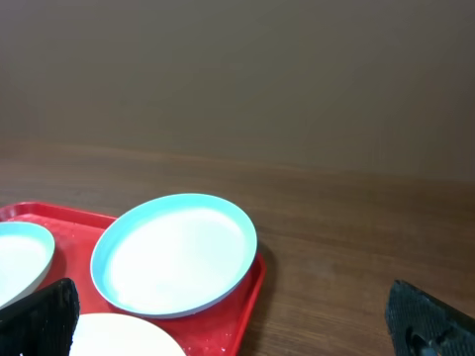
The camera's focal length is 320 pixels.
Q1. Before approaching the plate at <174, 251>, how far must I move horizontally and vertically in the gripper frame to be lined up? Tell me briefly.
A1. It's 7.1 cm left and 17.0 cm down.

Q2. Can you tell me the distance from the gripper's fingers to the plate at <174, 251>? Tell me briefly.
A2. My estimate: 30.3 cm.

